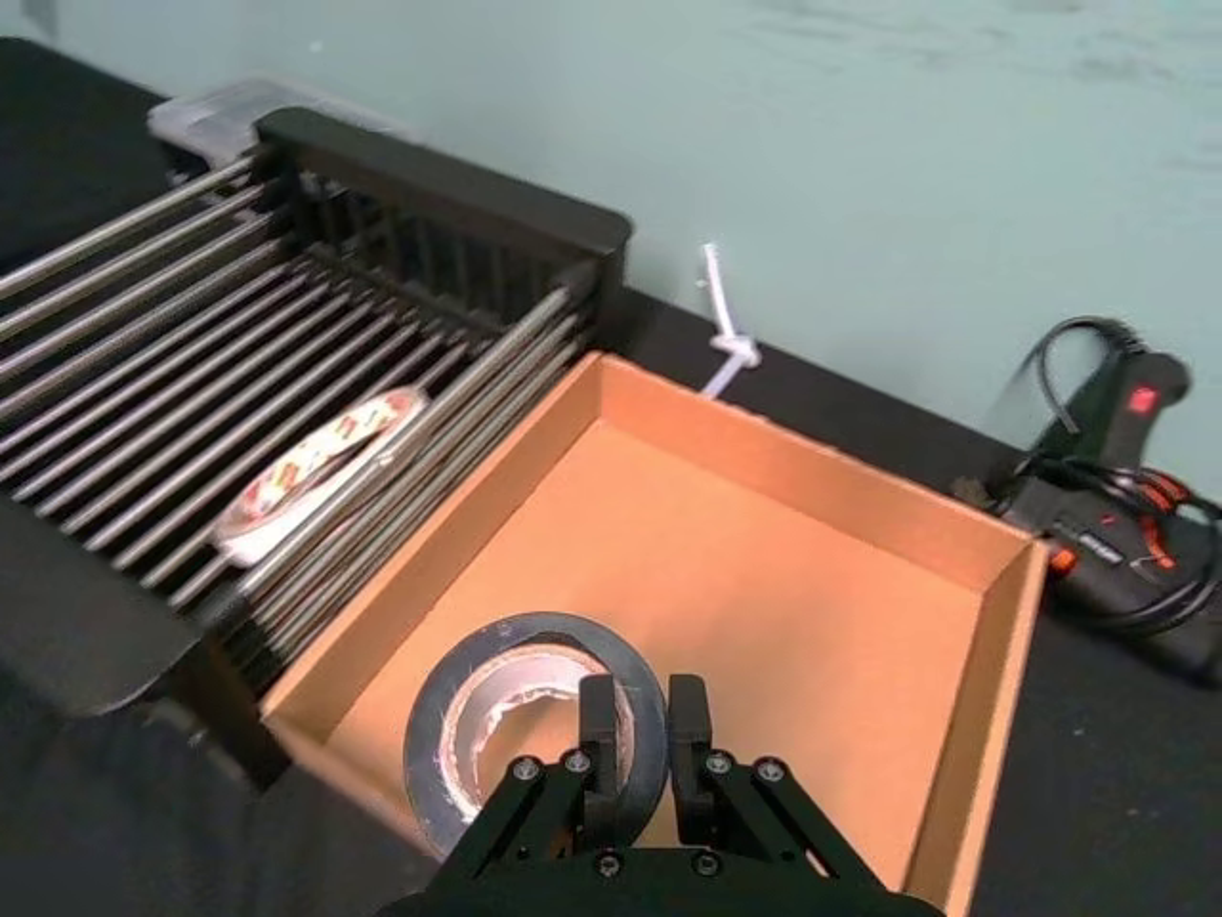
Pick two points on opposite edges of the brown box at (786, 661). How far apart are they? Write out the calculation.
Actual size: about 21.1 cm
Endpoints: (382, 569), (1011, 713)
Apparent size = sqrt((1011 - 382)^2 + (713 - 569)^2) = 645 px
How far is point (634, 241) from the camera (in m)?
0.44
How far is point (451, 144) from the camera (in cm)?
47.0
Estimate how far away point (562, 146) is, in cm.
42.3
